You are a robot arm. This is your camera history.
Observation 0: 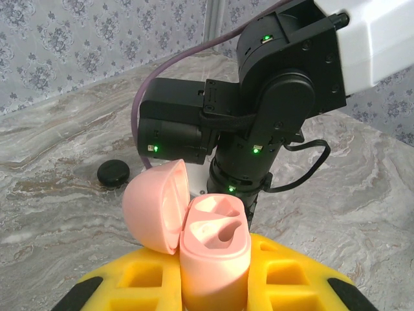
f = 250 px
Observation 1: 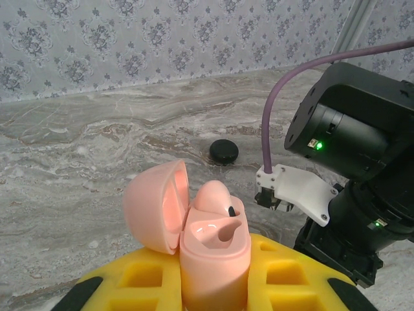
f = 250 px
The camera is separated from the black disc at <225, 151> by 42.6 centimeters.
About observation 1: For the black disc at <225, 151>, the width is 4.8 centimeters.
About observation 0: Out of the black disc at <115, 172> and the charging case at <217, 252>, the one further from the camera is the black disc.
